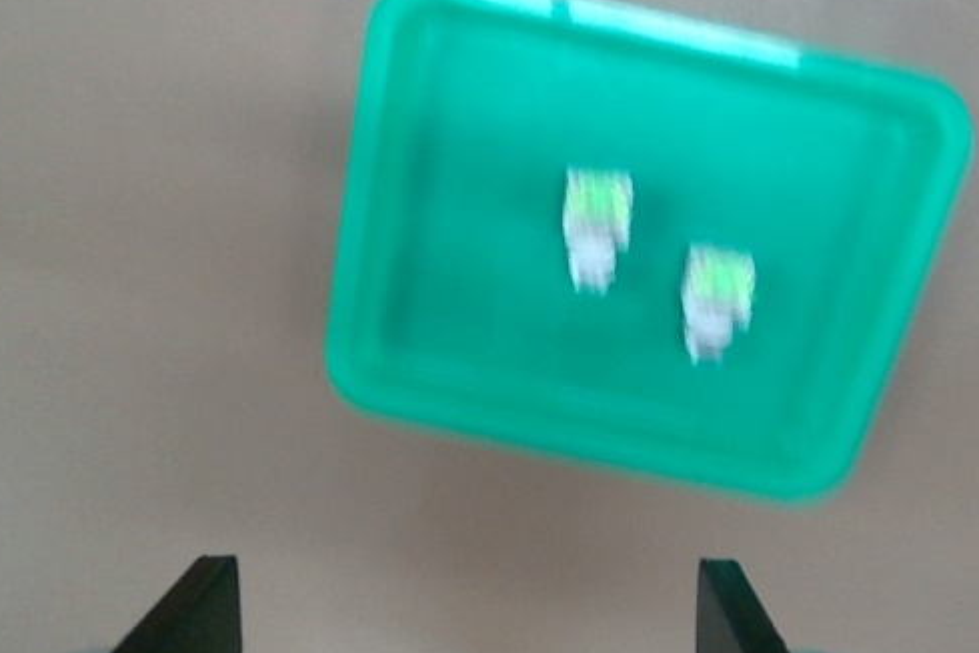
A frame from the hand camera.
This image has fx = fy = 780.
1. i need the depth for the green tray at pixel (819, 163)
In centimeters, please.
about 45 centimeters
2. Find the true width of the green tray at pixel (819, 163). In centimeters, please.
about 33 centimeters
